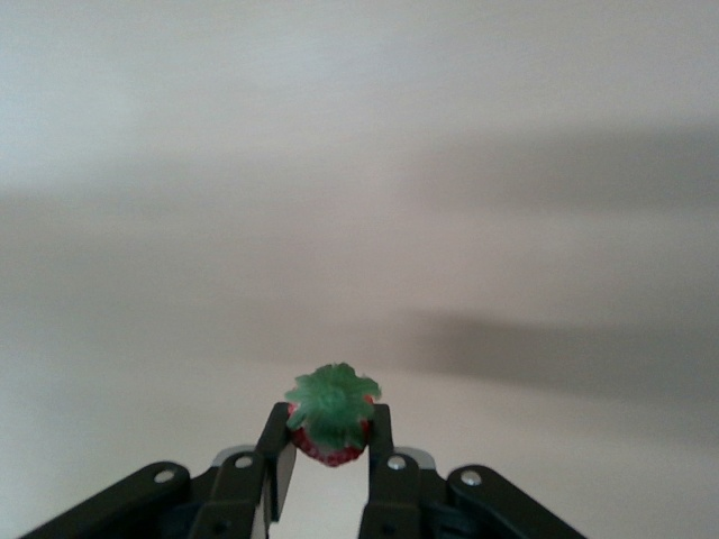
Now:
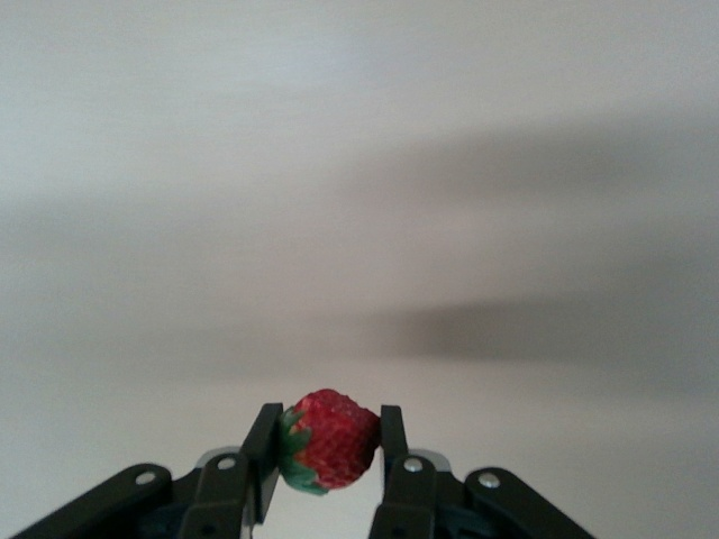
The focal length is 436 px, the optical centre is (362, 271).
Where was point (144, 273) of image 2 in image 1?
[112, 252]
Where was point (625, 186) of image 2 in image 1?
[583, 222]
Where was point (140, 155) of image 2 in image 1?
[110, 140]
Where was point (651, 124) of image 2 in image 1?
[615, 157]
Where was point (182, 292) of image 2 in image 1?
[145, 275]
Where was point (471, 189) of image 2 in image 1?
[419, 206]
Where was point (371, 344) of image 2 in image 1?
[316, 349]
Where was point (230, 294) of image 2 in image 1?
[188, 283]
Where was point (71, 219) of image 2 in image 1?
[50, 194]
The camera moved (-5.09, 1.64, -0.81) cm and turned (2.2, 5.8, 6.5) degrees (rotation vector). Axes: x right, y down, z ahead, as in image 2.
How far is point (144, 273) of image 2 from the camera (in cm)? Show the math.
Match in image 1: (112, 252)
Lens distortion: small
Corrected for the turn = (112, 252) rotated by (-2.2, -5.8, -6.5) degrees = (50, 301)
Shift in x = 50 - 144 = -94 px
Pixels from centre = 50 - 362 = -312 px
Depth = (focal length × move right - pixels from centre × move ahead) / shift = (436 × (-5.09) - (-312) × (-0.81)) / (-94) = (-2219.24 - 252.72) / (-94) = -2471.96 / (-94) = 26.3 cm
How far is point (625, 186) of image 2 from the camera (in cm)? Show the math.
Match in image 1: (583, 222)
Lens distortion: small
Corrected for the turn = (583, 222) rotated by (-2.2, -5.8, -6.5) degrees = (524, 220)
Shift in x = 524 - 625 = -101 px
Pixels from centre = 524 - 362 = 162 px
Depth = (focal length × move right - pixels from centre × move ahead) / shift = (436 × (-5.09) - 162 × (-0.81)) / (-101) = (-2219.24 - (-131.22)) / (-101) = -2088.02 / (-101) = 20.7 cm
